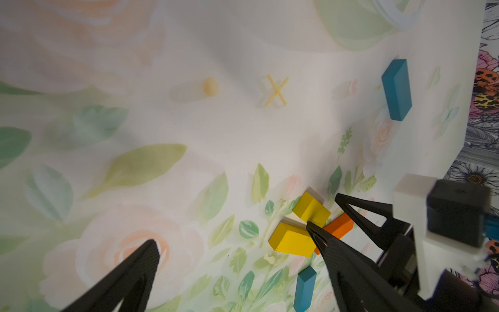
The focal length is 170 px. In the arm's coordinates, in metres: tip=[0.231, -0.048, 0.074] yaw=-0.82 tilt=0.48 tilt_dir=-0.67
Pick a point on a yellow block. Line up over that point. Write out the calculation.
Yellow block: at (290, 239)
Spot straight below the gripper: (208, 184)
Offset right in the picture ≈ 0.093 m
Offset up in the picture ≈ -0.098 m
Picture right, in the arm's axes = (cos(yaw), sin(yaw)) = (cos(-0.82), sin(-0.82)) = (0.682, -0.731)
Picture up, in the arm's axes = (-sin(yaw), cos(yaw)) = (0.731, 0.682)
Move = offset right × picture right + offset up × picture up = 0.093 × (0.682, -0.731) + (-0.098) × (0.731, 0.682) = (-0.008, -0.135) m
Goal = tip + move = (0.231, -0.048) + (-0.008, -0.135) = (0.223, -0.183) m
Length of the move = √((-0.008)² + (-0.135)²) = 0.135 m
Already lined up (within 0.02 m)? 0.135 ≥ 0.02, so no
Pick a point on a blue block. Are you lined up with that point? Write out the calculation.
Blue block: at (395, 76)
Spot straight below the gripper: (208, 184)
Offset right in the picture ≈ 0.253 m
Offset up in the picture ≈ 0.078 m
Picture right, in the arm's axes = (cos(yaw), sin(yaw)) = (cos(-0.82), sin(-0.82)) = (0.682, -0.731)
Picture up, in the arm's axes = (-sin(yaw), cos(yaw)) = (0.731, 0.682)
Move = offset right × picture right + offset up × picture up = 0.253 × (0.682, -0.731) + 0.078 × (0.731, 0.682) = (0.230, -0.132) m
Goal = tip + move = (0.231, -0.048) + (0.230, -0.132) = (0.461, -0.180) m
Length of the move = √(0.230² + (-0.132)²) = 0.265 m
Lined up (within 0.02 m)? 0.265 ≥ 0.02, so no
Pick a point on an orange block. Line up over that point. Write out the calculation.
Orange block: at (340, 226)
Spot straight below the gripper: (208, 184)
Offset right in the picture ≈ 0.203 m
Offset up in the picture ≈ -0.131 m
Picture right, in the arm's axes = (cos(yaw), sin(yaw)) = (cos(-0.82), sin(-0.82)) = (0.682, -0.731)
Picture up, in the arm's axes = (-sin(yaw), cos(yaw)) = (0.731, 0.682)
Move = offset right × picture right + offset up × picture up = 0.203 × (0.682, -0.731) + (-0.131) × (0.731, 0.682) = (0.043, -0.238) m
Goal = tip + move = (0.231, -0.048) + (0.043, -0.238) = (0.274, -0.286) m
Length of the move = √(0.043² + (-0.238)²) = 0.242 m
Already lined up (within 0.02 m)? 0.242 ≥ 0.02, so no
